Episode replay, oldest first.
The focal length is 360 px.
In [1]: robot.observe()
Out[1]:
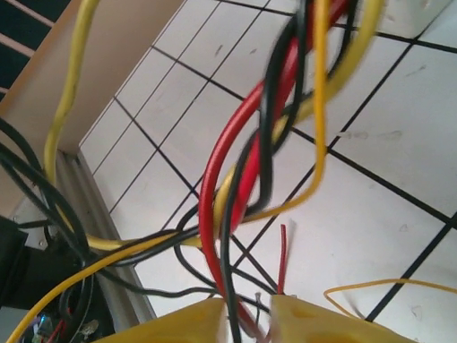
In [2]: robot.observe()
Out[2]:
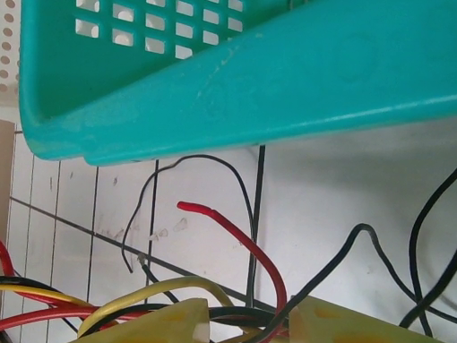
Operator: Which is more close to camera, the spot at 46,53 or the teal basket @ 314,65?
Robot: The teal basket @ 314,65.
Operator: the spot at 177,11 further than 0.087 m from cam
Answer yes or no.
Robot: Yes.
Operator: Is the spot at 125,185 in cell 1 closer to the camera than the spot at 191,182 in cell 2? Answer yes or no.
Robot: No.
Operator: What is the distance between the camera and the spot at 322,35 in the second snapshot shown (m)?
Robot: Around 0.043 m.
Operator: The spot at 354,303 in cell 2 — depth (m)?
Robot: Around 0.143 m.
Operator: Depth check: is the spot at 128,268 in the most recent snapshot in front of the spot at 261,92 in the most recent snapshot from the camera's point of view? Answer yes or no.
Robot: No.
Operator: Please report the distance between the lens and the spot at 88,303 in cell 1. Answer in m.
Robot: Around 0.345 m.
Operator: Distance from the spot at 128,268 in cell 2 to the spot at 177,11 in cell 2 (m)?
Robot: Around 0.194 m.
